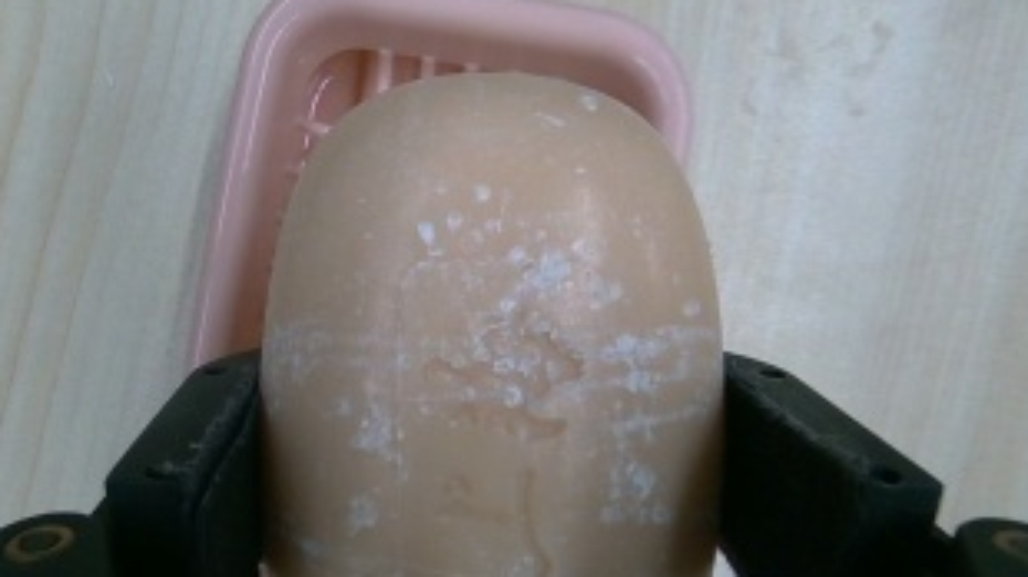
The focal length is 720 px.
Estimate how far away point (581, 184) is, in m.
0.075
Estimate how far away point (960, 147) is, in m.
0.159
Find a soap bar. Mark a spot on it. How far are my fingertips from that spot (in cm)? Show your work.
Where the fingertips would meet: pixel (482, 403), depth ~ 11.4 cm
Soap bar: pixel (492, 379), depth ~ 7.3 cm
Ahead = object depth - fingertip depth = 7.3 - 11.4 = -4.1 cm
Right of the fingertips ~ -0.2 cm
Down from the fingertips ~ -0.5 cm
Distance = sqrt(ahead**2 + right**2 + down**2) = sqrt((-4.1)**2 + (-0.2)**2 + (-0.5)**2) = 4.1 cm
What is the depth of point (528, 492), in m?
0.073
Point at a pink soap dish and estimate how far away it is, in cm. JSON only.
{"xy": [359, 31], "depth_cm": 13.7}
